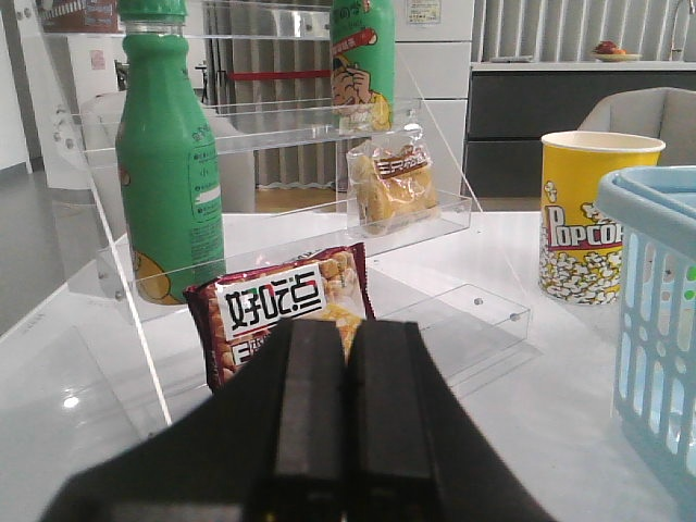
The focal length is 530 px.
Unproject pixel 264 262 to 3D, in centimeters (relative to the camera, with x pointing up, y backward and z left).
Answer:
(-1.9, -39.9, 6.3)

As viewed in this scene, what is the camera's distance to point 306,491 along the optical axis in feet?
0.234

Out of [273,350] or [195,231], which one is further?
[195,231]

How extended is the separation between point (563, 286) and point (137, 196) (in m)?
0.459

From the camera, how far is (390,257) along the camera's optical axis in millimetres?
744

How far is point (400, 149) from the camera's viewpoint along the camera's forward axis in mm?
503

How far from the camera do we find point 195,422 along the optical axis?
0.077 meters

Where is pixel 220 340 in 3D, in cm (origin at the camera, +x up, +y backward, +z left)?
(-6.8, -34.8, 8.4)

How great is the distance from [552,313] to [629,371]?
20.2 cm

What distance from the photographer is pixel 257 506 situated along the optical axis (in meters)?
0.066

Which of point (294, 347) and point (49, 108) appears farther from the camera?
point (49, 108)

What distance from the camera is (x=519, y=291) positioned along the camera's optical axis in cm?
63.3

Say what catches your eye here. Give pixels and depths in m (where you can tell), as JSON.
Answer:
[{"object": "maroon-edged snack packet", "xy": [282, 313]}, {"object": "bread", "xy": [394, 187], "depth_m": 0.494}, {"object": "popcorn cup", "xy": [592, 216]}]

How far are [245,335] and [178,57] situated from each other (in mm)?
186

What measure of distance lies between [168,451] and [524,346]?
0.494 meters

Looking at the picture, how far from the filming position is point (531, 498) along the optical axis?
2.71 inches

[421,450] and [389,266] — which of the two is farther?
[389,266]

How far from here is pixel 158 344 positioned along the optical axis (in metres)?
0.525
